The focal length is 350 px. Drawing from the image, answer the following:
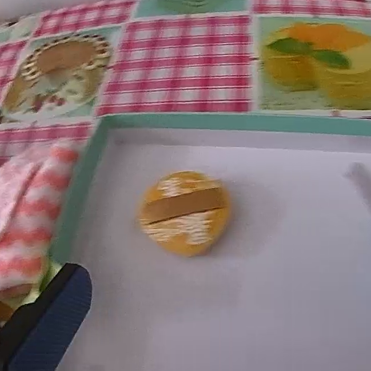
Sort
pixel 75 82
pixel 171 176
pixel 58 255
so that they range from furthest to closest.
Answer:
pixel 75 82
pixel 171 176
pixel 58 255

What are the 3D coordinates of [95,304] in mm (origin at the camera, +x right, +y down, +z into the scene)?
(-54, 70, 195)

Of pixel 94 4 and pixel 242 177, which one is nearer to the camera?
pixel 242 177

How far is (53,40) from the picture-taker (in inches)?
13.18

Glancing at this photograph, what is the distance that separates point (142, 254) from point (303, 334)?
0.10 m

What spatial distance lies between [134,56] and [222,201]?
174 millimetres

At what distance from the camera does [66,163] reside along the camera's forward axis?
210 mm

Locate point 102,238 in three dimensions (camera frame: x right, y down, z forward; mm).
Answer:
(-52, 33, 215)

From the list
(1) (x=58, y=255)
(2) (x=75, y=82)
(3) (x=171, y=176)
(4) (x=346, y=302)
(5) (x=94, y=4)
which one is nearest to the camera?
(4) (x=346, y=302)

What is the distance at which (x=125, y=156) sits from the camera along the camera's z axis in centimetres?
24.1

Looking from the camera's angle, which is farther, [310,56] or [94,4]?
[94,4]

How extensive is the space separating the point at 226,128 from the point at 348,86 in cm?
10.9

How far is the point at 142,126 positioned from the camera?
9.04 inches

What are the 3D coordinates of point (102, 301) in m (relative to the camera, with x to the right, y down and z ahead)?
(-0.050, 0.068, 0.195)

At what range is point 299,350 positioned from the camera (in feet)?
0.53

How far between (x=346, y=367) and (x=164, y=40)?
0.29 metres

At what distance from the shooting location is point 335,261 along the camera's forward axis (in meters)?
0.18

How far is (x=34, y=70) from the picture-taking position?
319 mm

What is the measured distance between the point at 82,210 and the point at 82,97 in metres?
0.12

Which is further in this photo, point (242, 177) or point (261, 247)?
point (242, 177)

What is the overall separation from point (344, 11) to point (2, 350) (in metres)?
0.35

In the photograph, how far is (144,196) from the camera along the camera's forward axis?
8.18 inches

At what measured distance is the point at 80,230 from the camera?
209mm
